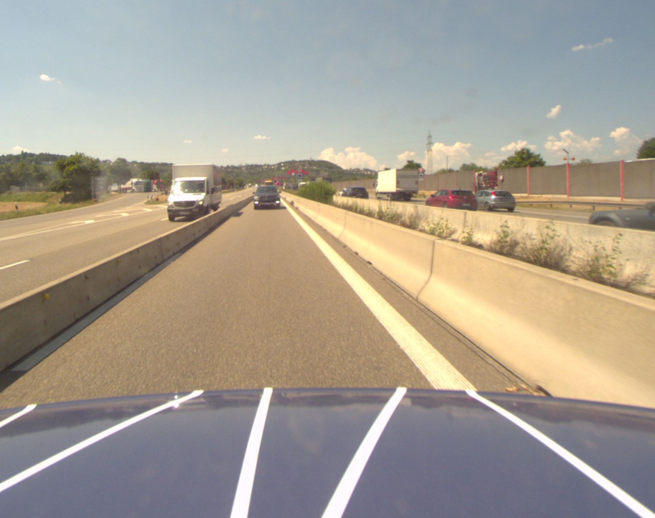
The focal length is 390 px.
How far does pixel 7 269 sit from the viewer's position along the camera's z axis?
824 cm

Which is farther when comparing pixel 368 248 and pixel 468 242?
pixel 468 242

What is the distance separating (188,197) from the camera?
743 inches

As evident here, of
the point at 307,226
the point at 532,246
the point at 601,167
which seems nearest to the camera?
the point at 532,246

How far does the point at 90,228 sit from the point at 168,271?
12391 mm

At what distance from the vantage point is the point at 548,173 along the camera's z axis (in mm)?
45273

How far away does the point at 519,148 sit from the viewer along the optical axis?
71032 mm

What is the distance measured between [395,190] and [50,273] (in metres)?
40.7

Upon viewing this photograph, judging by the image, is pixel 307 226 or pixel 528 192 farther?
pixel 528 192

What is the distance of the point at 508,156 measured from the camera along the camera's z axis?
246ft

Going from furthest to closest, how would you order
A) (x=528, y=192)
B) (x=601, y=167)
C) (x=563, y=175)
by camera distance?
(x=528, y=192) > (x=563, y=175) > (x=601, y=167)

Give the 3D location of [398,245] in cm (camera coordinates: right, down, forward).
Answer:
(107, -24, 658)

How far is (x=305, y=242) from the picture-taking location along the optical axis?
39.1 ft

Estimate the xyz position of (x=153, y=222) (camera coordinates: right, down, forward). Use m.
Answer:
(-9.21, -1.84, 19.59)

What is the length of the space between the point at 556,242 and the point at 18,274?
1056cm

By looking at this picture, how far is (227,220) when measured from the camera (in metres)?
19.4

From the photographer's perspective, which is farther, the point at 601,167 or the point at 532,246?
the point at 601,167

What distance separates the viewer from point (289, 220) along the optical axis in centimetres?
1934

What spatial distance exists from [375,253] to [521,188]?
1895 inches

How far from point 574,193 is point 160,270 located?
44.2m

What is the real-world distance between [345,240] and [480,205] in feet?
48.4

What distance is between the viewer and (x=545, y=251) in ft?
24.6

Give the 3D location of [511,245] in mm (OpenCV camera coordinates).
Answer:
(3680, -347, 8816)
